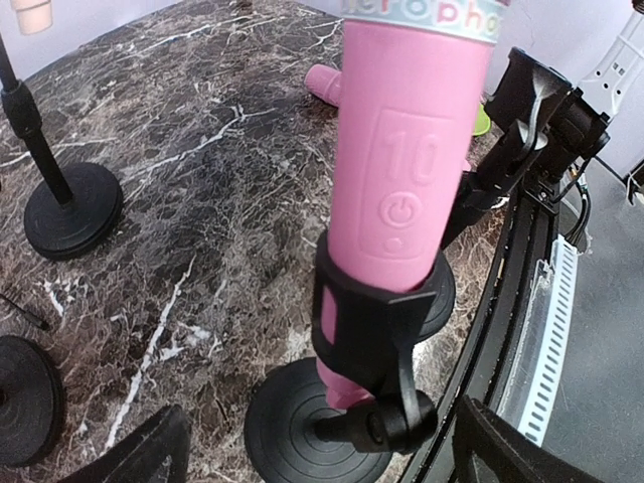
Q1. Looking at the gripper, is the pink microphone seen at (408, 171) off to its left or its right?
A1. right

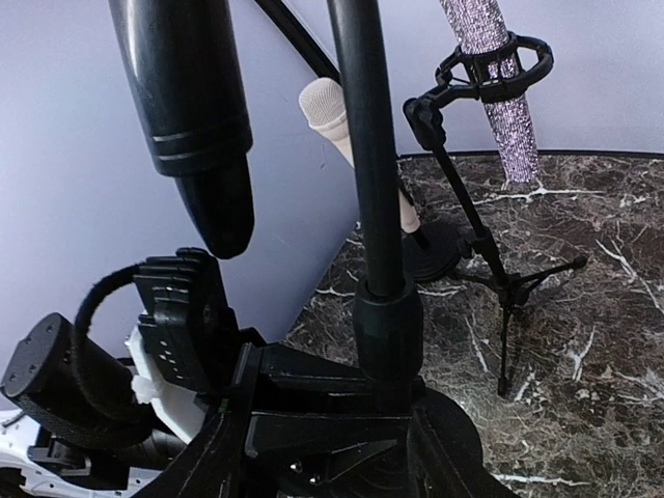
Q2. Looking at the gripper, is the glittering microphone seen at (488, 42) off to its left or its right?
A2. right

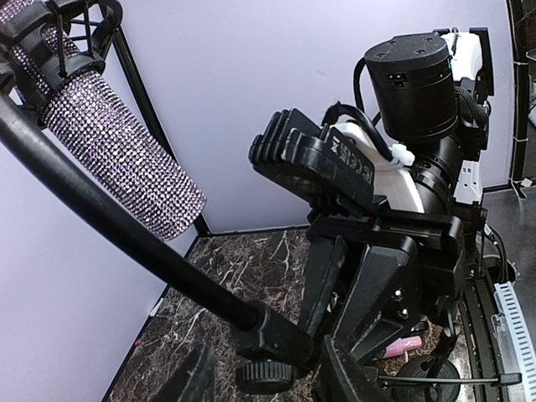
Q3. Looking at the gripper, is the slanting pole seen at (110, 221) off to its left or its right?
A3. left

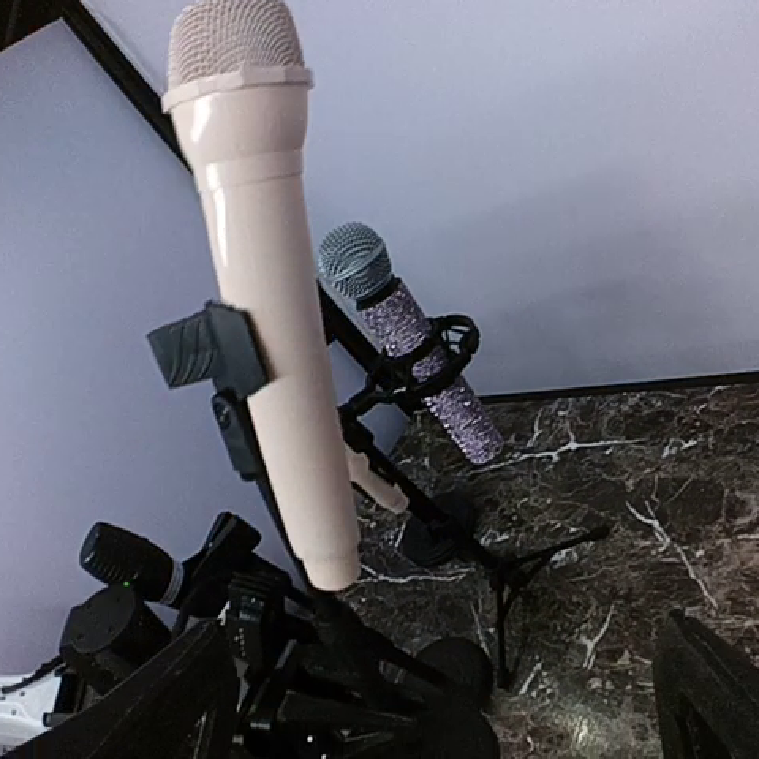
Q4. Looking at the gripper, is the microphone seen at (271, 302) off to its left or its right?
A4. left

